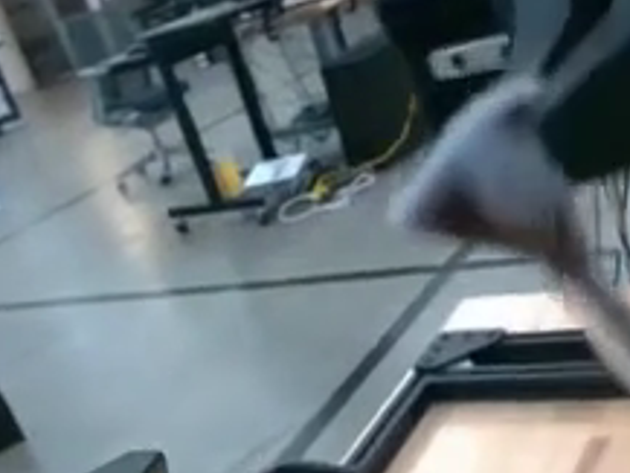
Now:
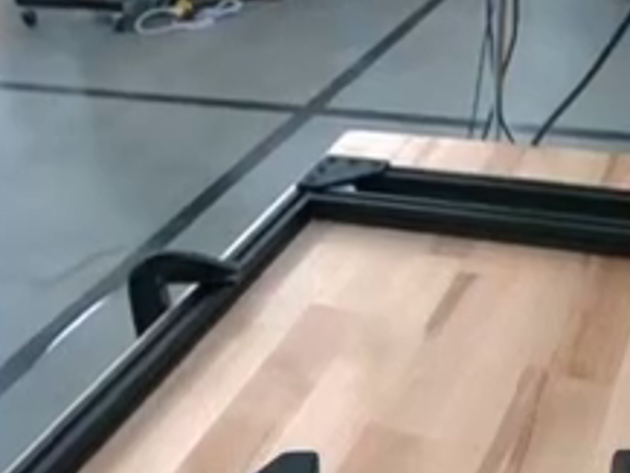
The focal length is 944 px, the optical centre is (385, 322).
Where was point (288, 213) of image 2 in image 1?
[408, 399]
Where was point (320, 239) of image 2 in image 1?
[443, 422]
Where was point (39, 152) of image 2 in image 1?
[202, 351]
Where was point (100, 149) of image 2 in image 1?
[257, 339]
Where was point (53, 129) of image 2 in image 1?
[213, 327]
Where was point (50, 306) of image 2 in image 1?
out of view
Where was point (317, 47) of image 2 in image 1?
hidden
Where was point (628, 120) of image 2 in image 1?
out of view
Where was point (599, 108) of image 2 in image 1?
out of view
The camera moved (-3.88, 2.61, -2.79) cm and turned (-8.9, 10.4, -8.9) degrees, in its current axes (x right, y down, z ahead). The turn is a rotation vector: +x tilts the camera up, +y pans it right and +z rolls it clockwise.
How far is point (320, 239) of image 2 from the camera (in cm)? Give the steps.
Same point in image 1: (443, 422)
Lens distortion: small
With the camera's turn undone = (443, 422) rotated by (8.9, -10.4, 8.9) degrees = (267, 270)
Disparity in x = 267 - 320 = -53 px
Pixels from centre = 267 - 385 = -118 px
Depth = (focal length * move right - pixels from centre * move ahead) / disparity = (944 * (-3.88) - (-118) * (-2.79)) / (-53) = (-3662.72 - 329.22) / (-53) = -3991.94 / (-53) = 75.3 cm
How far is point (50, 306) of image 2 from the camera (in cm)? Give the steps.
Same point in image 1: out of view, so can't triangulate
Estimated depth ≈ 234.7 cm
